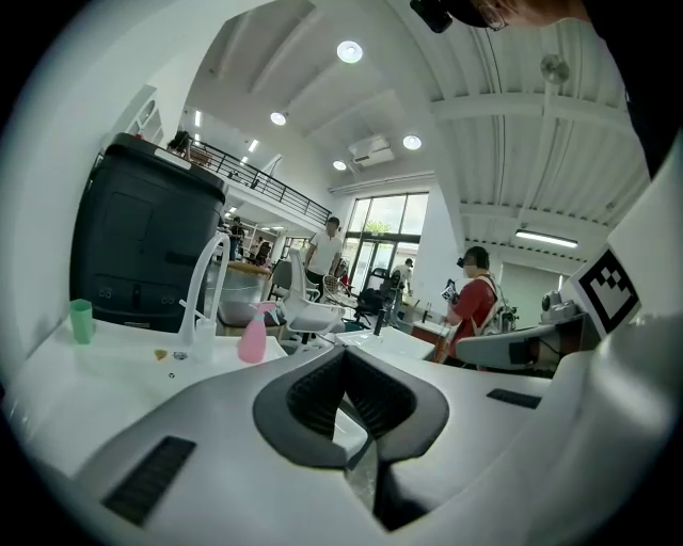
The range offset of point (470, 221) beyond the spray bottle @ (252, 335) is 238 centimetres.
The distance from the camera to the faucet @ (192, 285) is 18 centimetres.
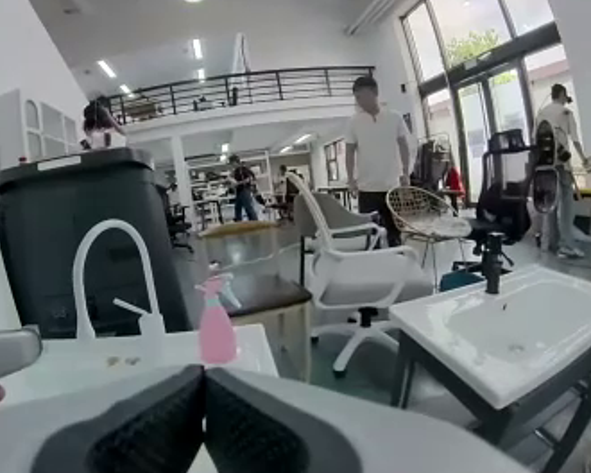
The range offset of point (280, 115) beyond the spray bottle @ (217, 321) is 538 centimetres.
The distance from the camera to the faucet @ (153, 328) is 52 centimetres.
